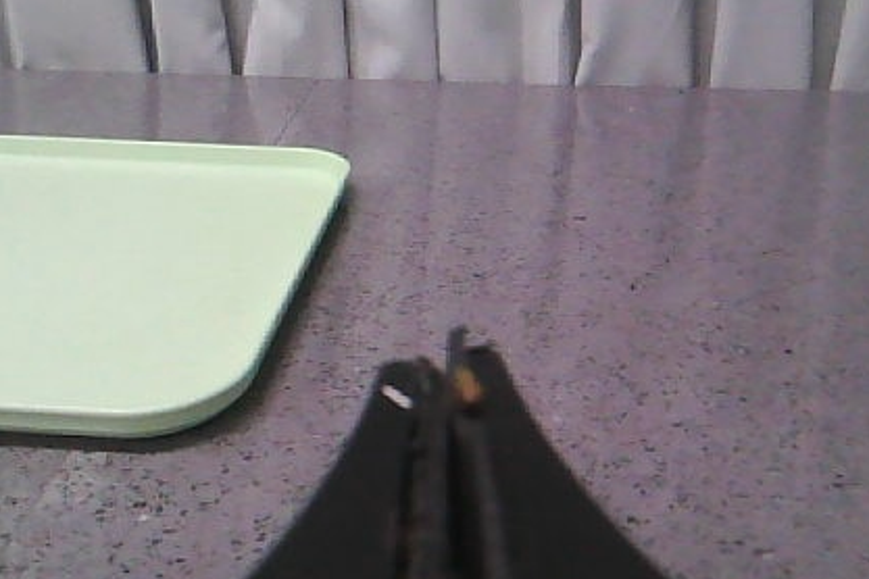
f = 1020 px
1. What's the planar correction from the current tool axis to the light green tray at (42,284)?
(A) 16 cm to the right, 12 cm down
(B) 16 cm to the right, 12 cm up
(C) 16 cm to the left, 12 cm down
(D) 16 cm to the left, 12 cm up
(C)
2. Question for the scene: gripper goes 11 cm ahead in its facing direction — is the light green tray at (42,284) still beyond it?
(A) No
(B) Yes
(B)
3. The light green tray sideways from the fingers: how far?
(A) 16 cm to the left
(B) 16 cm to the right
(A)
